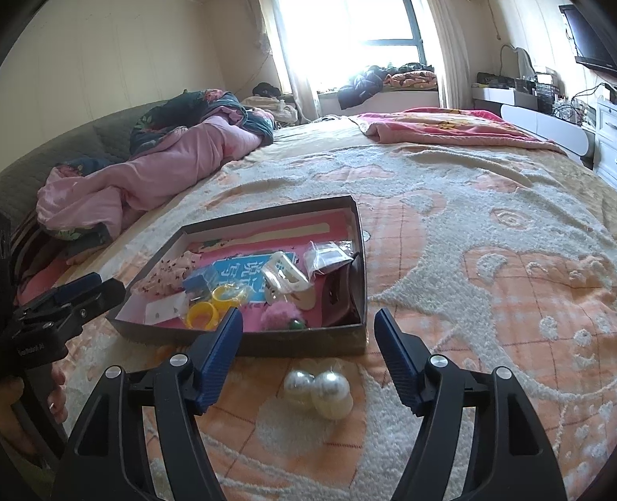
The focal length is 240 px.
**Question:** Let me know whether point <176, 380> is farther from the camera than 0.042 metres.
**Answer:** Yes

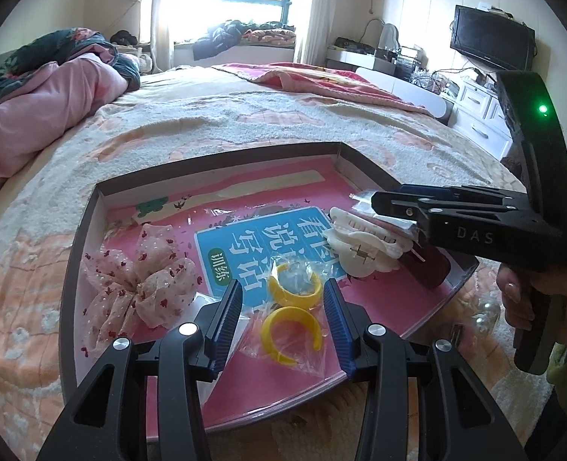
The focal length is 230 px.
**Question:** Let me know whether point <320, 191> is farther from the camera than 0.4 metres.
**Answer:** No

